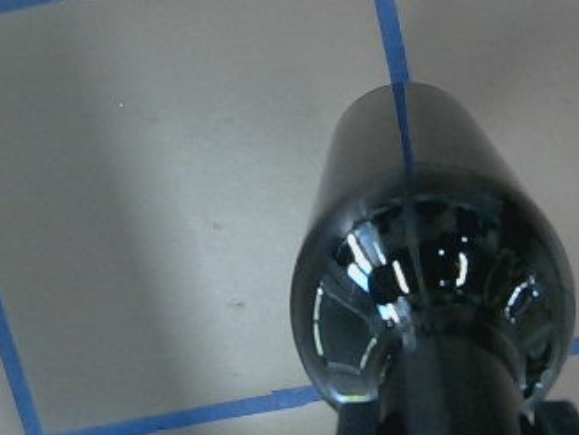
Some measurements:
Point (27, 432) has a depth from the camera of 494 millimetres.
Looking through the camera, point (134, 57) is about 422 millimetres away.
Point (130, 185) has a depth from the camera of 442 millimetres.
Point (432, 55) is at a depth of 396 millimetres.
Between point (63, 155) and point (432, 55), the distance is 198 millimetres.
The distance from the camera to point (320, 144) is 419 millimetres.
